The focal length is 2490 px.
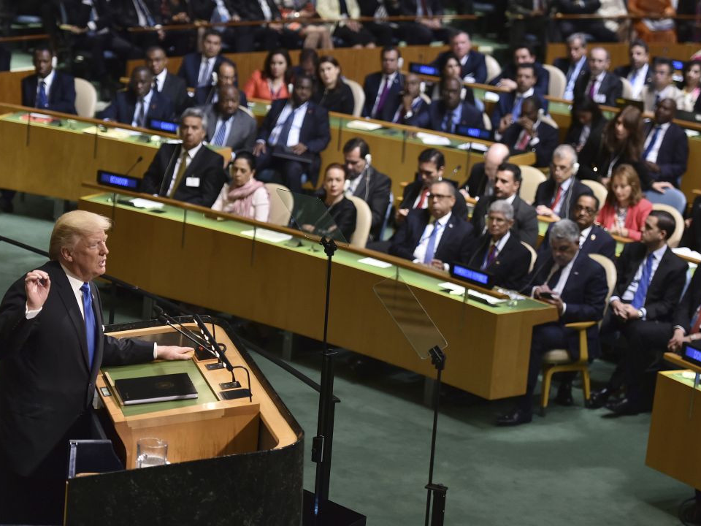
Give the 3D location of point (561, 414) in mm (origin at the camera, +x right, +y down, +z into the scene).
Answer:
(1127, 811, 13313)

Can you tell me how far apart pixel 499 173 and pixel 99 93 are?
10.1m

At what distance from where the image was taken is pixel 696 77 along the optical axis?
879 inches

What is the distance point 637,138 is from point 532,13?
11.3 metres

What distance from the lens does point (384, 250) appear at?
49.7 ft

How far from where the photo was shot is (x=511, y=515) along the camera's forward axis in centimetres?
1084

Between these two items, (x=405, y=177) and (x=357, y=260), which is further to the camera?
(x=405, y=177)

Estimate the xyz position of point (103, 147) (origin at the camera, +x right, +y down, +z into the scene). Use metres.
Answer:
(-1.81, -0.84, 18.19)

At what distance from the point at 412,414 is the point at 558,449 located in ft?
3.29

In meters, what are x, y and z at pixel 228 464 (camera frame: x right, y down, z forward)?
(-0.32, 0.53, 6.57)

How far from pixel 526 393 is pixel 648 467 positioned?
3.44 feet

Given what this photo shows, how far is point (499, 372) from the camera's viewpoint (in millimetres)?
12615

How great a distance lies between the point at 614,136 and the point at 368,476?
6969 millimetres

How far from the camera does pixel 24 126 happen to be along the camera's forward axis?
18.6 m

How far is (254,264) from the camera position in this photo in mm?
14395

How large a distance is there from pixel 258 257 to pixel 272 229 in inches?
7.7

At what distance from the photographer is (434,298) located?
1293 cm

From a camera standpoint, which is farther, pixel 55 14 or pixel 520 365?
pixel 55 14

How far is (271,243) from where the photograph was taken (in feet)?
46.8

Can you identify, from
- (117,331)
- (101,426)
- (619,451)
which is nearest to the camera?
(101,426)

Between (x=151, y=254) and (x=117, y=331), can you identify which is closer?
(x=117, y=331)

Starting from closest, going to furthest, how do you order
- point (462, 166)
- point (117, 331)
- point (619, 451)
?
point (117, 331)
point (619, 451)
point (462, 166)

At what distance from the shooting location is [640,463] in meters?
12.2
